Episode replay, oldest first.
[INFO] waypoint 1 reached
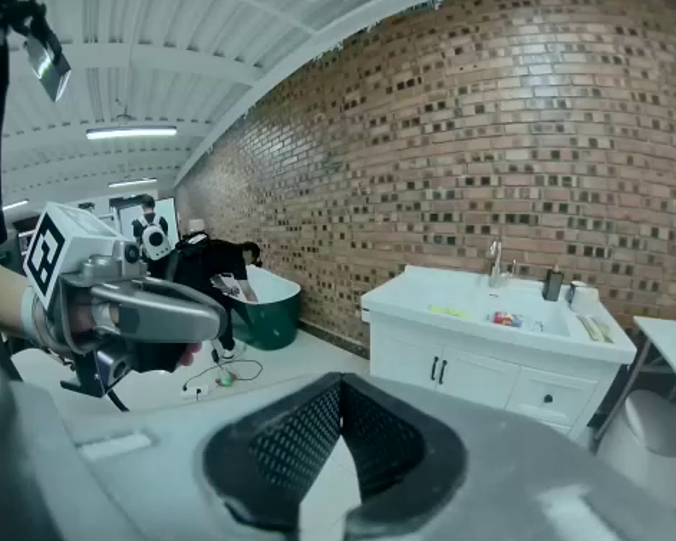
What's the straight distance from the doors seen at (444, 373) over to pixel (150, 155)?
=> 5.3 m
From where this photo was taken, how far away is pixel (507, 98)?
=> 0.7 m
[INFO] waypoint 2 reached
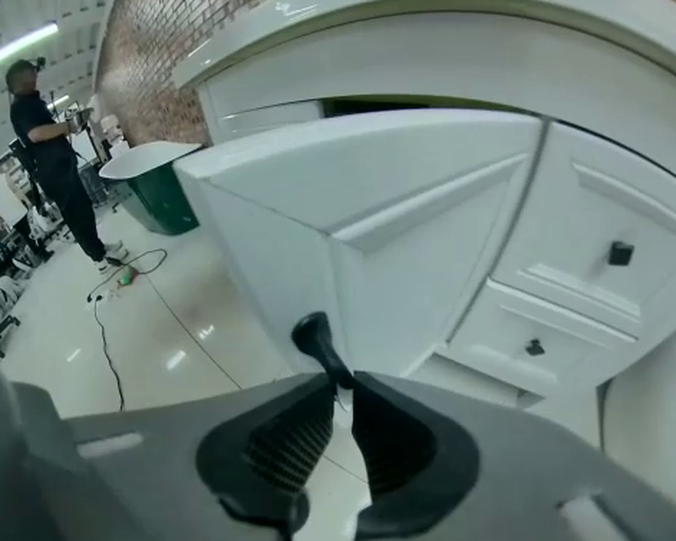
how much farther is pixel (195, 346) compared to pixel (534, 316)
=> 0.4 m
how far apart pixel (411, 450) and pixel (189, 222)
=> 1.7 m
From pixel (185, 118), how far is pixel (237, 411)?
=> 1.9 m
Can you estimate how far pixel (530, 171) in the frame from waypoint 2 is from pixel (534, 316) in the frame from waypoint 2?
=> 0.2 m
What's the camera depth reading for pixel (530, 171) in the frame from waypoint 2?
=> 0.2 m
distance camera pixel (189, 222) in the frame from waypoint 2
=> 1.3 m
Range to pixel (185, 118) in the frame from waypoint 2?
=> 1.2 m
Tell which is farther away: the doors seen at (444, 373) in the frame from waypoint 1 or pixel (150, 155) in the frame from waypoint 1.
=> pixel (150, 155) in the frame from waypoint 1
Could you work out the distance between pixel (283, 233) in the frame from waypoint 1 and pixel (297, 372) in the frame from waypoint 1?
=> 1.2 m
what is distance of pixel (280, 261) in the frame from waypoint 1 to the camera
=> 2.1 m
